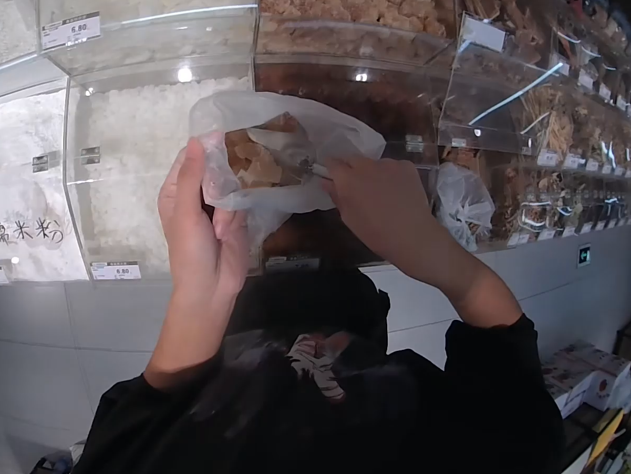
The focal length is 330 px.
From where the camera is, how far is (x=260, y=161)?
39.7cm

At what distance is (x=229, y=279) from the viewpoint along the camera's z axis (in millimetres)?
256

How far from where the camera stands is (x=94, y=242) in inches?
20.97

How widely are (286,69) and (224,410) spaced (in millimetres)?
547

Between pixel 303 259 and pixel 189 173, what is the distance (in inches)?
15.88

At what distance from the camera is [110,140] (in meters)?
0.523

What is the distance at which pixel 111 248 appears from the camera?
1.797 ft

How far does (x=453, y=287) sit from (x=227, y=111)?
0.276 m

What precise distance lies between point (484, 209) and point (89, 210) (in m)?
0.898

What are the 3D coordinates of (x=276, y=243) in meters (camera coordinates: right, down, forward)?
(-0.070, 0.012, 0.583)

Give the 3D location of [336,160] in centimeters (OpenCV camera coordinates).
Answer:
(2.3, -7.8, 32.9)

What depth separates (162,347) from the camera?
0.283m

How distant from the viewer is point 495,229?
2.793 ft

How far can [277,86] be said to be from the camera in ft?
1.770

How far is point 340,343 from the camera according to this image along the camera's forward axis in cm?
38.2

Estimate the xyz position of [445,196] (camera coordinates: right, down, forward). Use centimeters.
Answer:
(27.2, -8.0, 62.9)
